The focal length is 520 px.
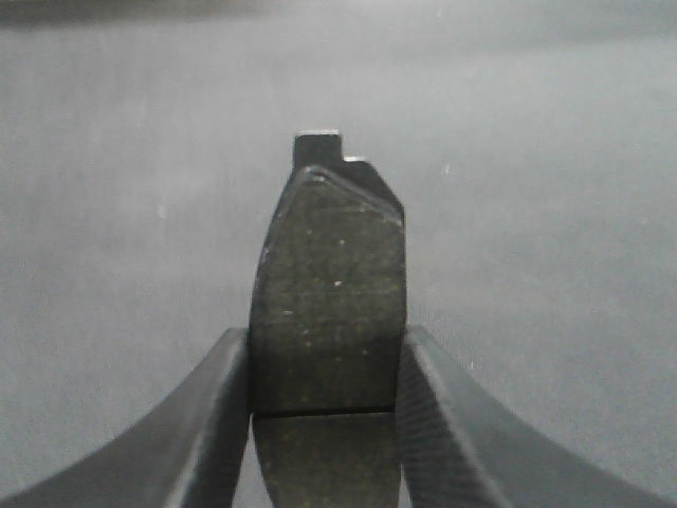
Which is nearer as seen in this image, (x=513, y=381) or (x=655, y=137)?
(x=513, y=381)

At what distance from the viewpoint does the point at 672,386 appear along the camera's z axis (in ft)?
1.15

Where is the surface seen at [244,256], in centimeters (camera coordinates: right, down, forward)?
(-6.6, 2.1, 42.4)

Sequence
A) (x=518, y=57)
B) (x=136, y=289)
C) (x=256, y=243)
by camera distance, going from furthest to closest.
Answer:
1. (x=518, y=57)
2. (x=256, y=243)
3. (x=136, y=289)

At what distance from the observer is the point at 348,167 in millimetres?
116

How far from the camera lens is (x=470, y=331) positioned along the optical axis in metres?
0.38

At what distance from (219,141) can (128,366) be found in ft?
0.88

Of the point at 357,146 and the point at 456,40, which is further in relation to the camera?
the point at 456,40

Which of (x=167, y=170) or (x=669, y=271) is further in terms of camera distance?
(x=167, y=170)

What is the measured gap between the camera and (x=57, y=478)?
6.7 centimetres

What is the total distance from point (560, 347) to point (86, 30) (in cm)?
71.7

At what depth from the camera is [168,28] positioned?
746mm

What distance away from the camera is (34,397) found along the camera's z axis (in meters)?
0.33

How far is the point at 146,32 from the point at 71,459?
0.60 metres

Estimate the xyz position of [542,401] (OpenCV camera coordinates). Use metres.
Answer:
(0.140, 0.111, 0.340)

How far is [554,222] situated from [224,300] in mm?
293

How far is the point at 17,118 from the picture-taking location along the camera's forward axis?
56.4cm

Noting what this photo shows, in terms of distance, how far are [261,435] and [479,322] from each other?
29.5cm

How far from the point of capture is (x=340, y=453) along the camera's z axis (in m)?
0.12

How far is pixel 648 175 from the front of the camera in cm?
51.7

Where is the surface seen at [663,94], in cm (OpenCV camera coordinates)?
(40.9, -16.4, 63.7)

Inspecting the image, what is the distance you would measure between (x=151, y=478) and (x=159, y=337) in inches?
12.52

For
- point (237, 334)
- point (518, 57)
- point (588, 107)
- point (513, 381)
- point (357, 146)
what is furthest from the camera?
point (518, 57)
